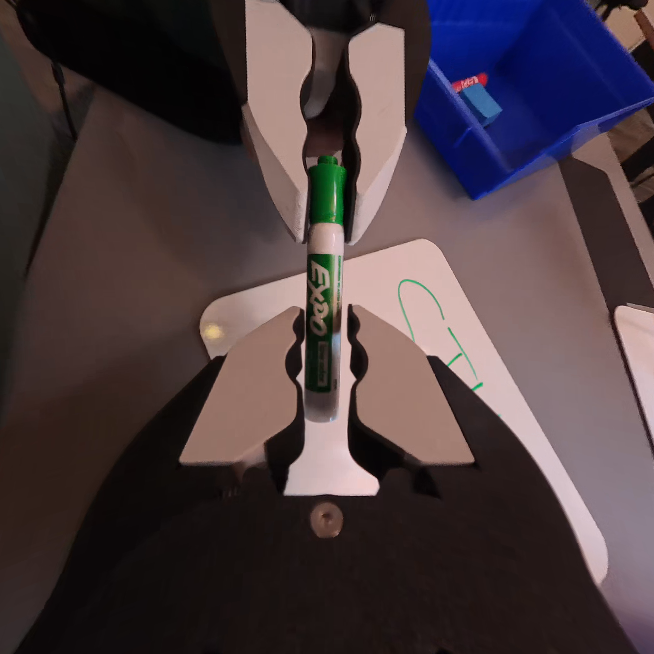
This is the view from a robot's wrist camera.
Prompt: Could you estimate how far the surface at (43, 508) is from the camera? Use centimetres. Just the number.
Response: 12.8

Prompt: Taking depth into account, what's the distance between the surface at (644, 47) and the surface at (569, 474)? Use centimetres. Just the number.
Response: 229.9

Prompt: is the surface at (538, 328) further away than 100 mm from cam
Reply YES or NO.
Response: YES

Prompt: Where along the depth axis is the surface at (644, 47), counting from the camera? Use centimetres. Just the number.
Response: 134.7

